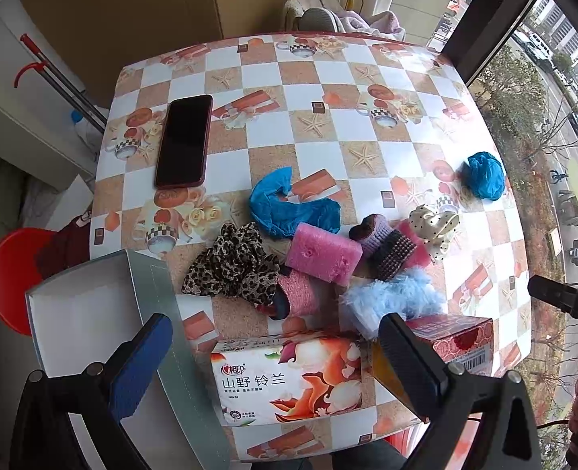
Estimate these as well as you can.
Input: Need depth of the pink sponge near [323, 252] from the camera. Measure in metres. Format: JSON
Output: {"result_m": 0.244}
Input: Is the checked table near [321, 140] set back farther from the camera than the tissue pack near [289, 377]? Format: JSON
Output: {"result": true}
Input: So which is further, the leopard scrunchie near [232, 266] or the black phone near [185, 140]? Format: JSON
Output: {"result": "black phone"}
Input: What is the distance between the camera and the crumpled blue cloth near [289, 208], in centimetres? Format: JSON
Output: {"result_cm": 29.2}
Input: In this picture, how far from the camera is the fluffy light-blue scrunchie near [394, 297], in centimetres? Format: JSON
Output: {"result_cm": 24.1}
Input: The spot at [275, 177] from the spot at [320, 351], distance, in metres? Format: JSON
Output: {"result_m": 0.198}
